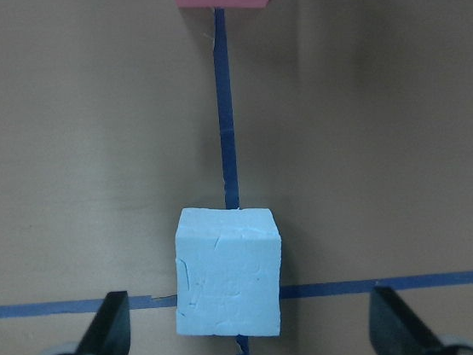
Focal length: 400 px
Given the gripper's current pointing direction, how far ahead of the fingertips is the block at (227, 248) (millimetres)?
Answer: about 63mm
